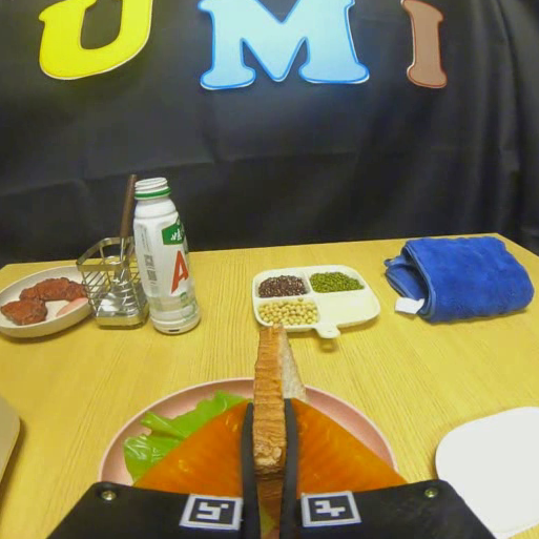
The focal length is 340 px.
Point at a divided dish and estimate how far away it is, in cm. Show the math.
Position in the image: (317, 299)
Edge pixels: (252, 307), (376, 298)
Apparent size = √((376 − 252)² + (307 − 298)²) = 124 px
Physical size ≈ 16.8 cm
Distance from the camera = focal length × physical size ÷ apparent size = 340 × 16.8 ÷ 124 = 46.1 cm
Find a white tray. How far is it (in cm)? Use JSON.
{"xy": [515, 468], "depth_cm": 17.8}
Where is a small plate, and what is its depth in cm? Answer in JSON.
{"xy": [27, 330], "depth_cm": 36.7}
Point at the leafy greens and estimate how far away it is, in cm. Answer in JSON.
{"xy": [173, 434], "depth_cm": 22.3}
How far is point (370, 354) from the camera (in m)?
0.364
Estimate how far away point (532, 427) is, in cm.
21.3
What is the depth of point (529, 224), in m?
0.711
